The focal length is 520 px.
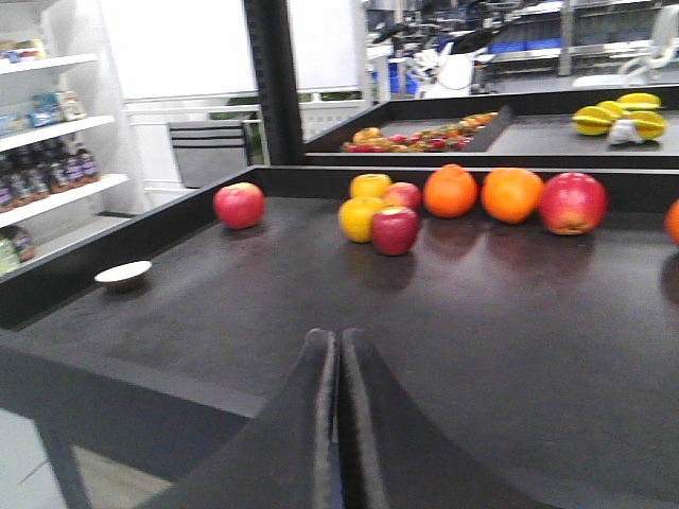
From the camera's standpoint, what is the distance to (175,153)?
2.29 meters

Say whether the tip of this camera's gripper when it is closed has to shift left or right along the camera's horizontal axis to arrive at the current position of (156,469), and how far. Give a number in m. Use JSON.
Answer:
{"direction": "left", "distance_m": 0.178}

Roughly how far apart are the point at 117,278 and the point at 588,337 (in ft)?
2.15

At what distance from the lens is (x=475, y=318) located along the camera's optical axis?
638 millimetres

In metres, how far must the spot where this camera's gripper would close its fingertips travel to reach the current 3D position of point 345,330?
0.53

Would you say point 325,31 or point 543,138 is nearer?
point 543,138

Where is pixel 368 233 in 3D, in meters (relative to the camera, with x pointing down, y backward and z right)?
(-0.009, -0.881, 0.043)

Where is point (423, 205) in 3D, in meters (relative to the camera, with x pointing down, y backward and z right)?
(-0.068, -1.044, 0.161)

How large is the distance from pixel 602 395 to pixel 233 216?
0.70 meters

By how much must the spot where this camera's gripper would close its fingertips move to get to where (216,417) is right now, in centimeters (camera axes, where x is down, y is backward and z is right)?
(11.5, -30.8, -10.3)

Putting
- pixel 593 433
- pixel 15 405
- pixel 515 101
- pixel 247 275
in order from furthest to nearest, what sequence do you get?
pixel 515 101 > pixel 247 275 > pixel 15 405 > pixel 593 433

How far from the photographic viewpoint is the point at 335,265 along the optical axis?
826mm

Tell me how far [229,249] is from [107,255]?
20.0 centimetres

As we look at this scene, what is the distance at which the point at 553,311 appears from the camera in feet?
2.09

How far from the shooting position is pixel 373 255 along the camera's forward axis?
0.85 metres

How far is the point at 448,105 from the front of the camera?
176.9 centimetres

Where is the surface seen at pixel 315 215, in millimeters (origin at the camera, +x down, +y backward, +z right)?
(-48, -1063, -56)

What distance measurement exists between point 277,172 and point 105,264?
445 millimetres

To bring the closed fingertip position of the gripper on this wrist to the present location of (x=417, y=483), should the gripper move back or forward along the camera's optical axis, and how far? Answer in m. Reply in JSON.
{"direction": "back", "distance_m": 0.058}

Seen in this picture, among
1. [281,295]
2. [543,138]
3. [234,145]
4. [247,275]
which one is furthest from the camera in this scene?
[234,145]

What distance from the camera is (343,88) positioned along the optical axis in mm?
1810

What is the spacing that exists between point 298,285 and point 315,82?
4.160 feet

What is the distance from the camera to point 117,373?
0.48 meters

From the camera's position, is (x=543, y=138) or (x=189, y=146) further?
(x=189, y=146)

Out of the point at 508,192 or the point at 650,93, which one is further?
the point at 650,93

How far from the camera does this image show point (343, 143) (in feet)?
5.13

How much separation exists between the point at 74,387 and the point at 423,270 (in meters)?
0.47
